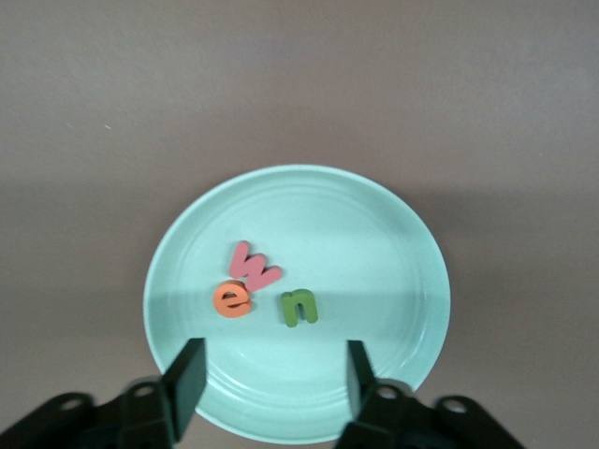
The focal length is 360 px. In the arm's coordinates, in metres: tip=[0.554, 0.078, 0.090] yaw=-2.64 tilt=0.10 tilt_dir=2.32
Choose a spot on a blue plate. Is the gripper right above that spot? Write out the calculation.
Blue plate: at (343, 238)
Going straight down, the gripper lands at: (281, 285)
Error right in the image: about 0.043 m
Error up in the image: about 0.032 m
Image right, in the arm's axes = (cos(yaw), sin(yaw)) = (cos(-2.64), sin(-2.64)) = (-0.877, -0.481)
Image up, in the arm's axes = (-sin(yaw), cos(yaw)) = (0.481, -0.877)
Move = error right * image right + error up * image up = 0.043 * (-0.877, -0.481) + 0.032 * (0.481, -0.877) = (-0.022, -0.049) m
New position = tip + move = (0.554, 0.078) + (-0.022, -0.049) = (0.532, 0.029) m
Length of the move = sqrt((-0.022)^2 + (-0.049)^2) = 0.054 m
Lined up (within 0.02 m)? 0.054 >= 0.02, so no
